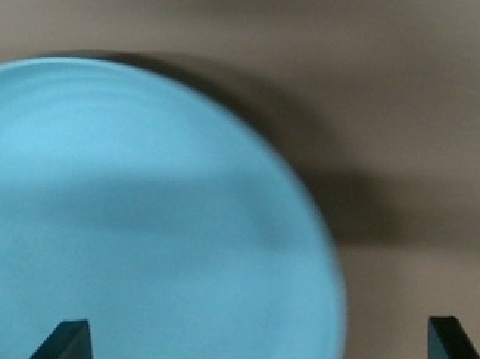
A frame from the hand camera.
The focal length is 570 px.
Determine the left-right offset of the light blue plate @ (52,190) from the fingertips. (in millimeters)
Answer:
Estimate: 94 millimeters left.
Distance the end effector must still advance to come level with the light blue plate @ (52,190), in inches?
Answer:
3.3 inches from the fingertips.
